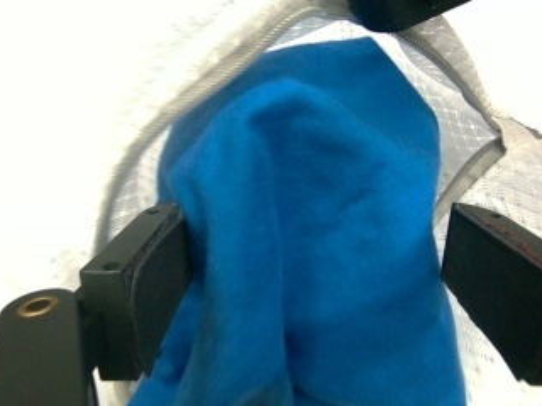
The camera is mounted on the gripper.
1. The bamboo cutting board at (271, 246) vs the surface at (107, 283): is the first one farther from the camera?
The camera can't see the bamboo cutting board from here.
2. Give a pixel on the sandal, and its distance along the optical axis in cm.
This image doesn't seem to have a sandal in it.
